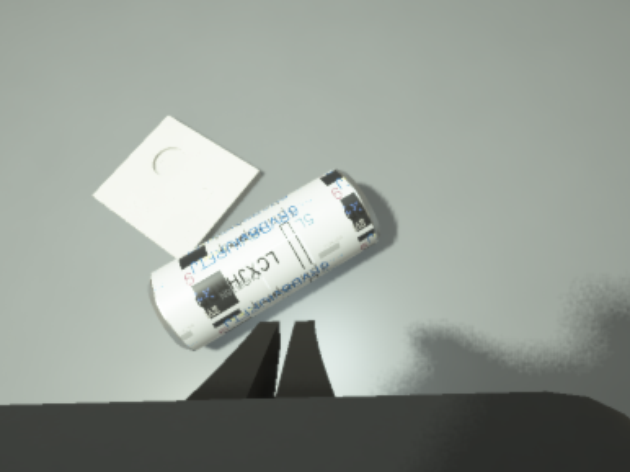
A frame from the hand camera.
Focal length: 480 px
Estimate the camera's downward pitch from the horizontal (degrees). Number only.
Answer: 67
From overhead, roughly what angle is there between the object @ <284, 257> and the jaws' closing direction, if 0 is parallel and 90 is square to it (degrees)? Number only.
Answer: 29
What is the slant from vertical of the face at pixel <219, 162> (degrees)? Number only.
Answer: 90
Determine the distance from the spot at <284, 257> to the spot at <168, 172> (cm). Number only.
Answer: 14
